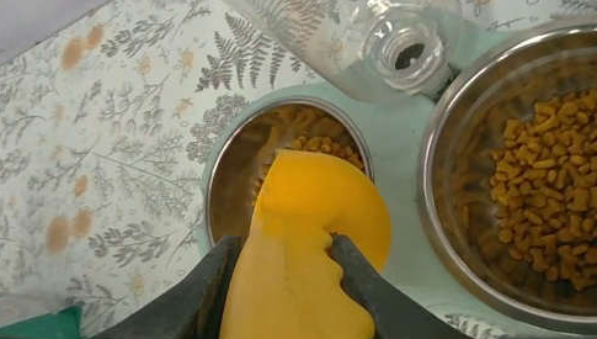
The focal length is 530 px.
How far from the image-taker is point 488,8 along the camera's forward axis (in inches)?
12.44

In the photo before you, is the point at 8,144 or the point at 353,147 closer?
the point at 353,147

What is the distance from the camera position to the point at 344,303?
0.09 metres

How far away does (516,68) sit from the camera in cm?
25.0

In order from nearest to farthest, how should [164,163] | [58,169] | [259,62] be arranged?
[259,62] → [164,163] → [58,169]

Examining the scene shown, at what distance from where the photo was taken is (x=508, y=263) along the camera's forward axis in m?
0.25

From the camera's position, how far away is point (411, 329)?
8.2 cm

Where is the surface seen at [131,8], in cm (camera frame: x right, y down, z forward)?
(-16.9, -16.3, 53.6)

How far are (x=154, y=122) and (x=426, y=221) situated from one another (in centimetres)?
29.8

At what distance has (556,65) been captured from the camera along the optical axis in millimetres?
247

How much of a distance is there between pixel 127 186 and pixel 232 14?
17.6 cm

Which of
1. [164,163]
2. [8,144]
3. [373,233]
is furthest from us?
[8,144]

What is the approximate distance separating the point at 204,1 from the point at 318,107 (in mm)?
224

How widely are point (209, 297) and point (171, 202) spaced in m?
0.34

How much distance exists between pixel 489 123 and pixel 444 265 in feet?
0.25

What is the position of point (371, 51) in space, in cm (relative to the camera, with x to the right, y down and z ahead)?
(3.6, -5.9, 26.7)

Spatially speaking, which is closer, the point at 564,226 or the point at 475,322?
the point at 564,226

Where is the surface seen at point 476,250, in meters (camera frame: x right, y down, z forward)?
(0.082, 0.038, 0.246)

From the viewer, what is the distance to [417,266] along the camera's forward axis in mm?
246

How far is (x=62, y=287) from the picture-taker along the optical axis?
0.49 metres

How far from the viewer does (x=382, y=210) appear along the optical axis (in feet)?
0.58

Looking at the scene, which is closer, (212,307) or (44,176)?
(212,307)

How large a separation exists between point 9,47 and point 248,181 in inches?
19.18
